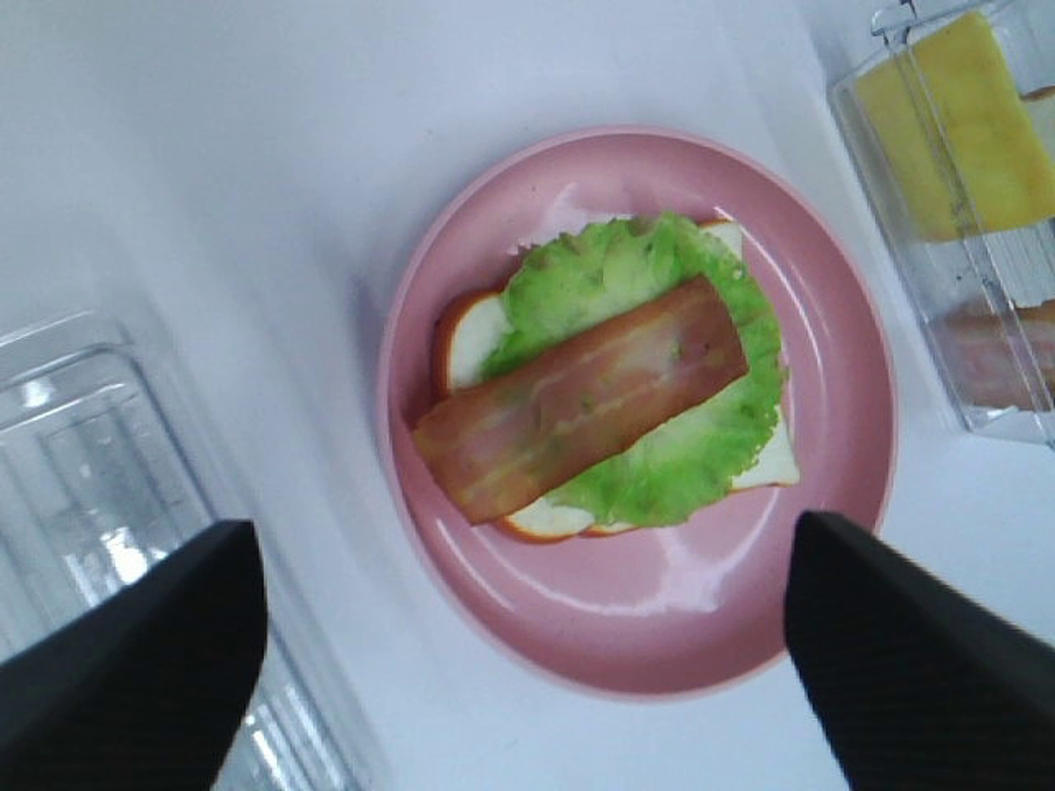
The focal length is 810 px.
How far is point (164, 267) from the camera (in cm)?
27.2
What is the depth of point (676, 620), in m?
0.32
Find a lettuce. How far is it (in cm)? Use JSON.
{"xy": [584, 279], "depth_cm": 29.1}
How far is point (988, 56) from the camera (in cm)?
29.2
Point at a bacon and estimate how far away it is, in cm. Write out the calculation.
Position in the image: (521, 432)
Opposite edges: (434, 476), (733, 327)
Size in the image = √((733 - 434)² + (476 - 327)²) = 334 px
Physical size ≈ 12.3 cm
Depth = focal length · physical size / size in the image = 810 · 12.3 / 334 = 29.8 cm
